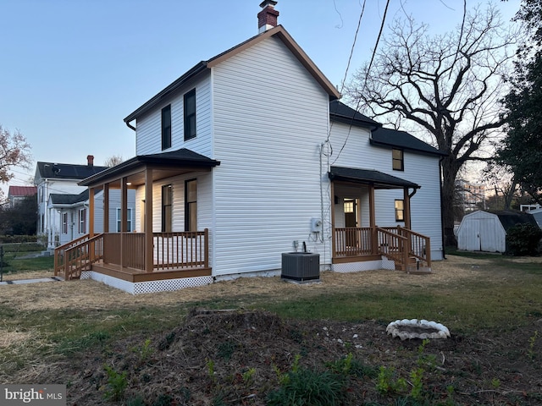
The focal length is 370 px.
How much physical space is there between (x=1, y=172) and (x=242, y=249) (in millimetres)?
30936

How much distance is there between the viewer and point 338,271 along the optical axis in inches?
498

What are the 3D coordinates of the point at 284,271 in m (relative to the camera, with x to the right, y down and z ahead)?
(0.40, 1.98, 10.58)

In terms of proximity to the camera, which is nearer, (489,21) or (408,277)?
(408,277)

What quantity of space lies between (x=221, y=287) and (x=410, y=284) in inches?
199

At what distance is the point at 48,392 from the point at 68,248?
33.3ft

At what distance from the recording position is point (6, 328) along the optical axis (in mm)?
5703

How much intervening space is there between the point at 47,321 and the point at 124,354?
9.70 ft

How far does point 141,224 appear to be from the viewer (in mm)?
15039

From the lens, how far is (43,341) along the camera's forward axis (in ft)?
16.1

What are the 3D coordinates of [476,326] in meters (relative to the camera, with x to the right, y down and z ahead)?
(3.03, 1.83, 5.44)

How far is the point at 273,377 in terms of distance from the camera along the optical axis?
3.30 metres

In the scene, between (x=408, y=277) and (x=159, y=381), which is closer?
(x=159, y=381)

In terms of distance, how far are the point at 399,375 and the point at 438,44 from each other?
26.9m

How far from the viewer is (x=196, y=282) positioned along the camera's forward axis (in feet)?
32.4

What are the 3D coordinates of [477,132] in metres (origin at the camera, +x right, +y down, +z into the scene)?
(14.06, -4.82, 25.17)

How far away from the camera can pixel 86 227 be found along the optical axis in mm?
22062

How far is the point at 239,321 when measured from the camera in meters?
4.33

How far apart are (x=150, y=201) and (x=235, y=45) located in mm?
5401

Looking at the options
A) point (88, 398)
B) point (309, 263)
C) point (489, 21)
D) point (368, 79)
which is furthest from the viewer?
point (368, 79)

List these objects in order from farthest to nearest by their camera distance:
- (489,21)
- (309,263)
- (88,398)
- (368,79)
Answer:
(368,79) → (489,21) → (309,263) → (88,398)

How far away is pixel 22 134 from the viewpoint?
33281 millimetres
